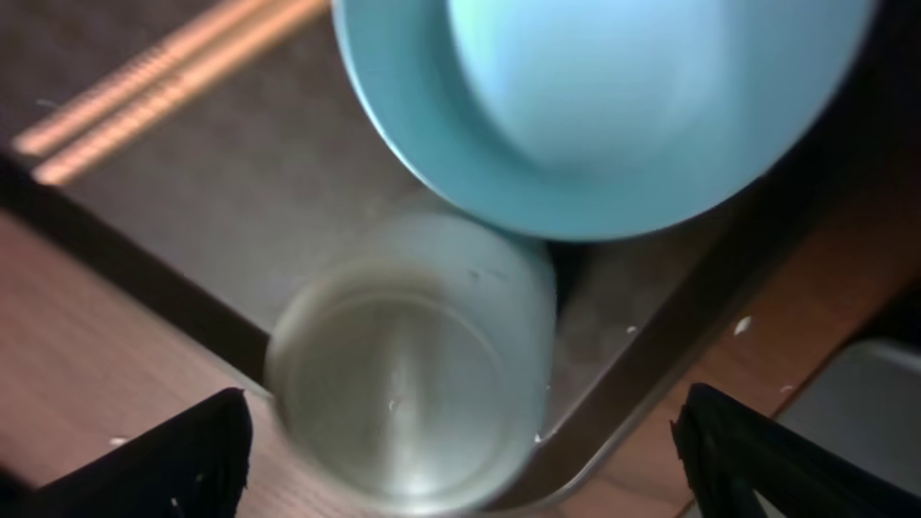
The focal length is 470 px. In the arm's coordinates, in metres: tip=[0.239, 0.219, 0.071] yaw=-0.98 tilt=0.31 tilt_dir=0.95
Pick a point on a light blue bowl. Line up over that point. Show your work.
Light blue bowl: pixel (792, 38)
Spot straight below the gripper: (455, 428)
Gap right in the image ≈ 0.080 m
Gap up in the image ≈ 0.086 m
Image right, in the arm's axes = (cos(yaw), sin(yaw)) = (cos(-0.98), sin(-0.98)) = (0.557, -0.830)
Image up, in the arm's axes = (-sin(yaw), cos(yaw)) = (0.830, 0.557)
Move = gap right × image right + gap up × image up = 0.080 × (0.557, -0.830) + 0.086 × (0.830, 0.557) = (0.116, -0.018) m
Goal = tip + move = (0.239, 0.219) + (0.116, -0.018) = (0.355, 0.201) m
Length of the move = √(0.116² + (-0.018)²) = 0.117 m
Already lined up (within 0.02 m)? 0.117 ≥ 0.02, so no
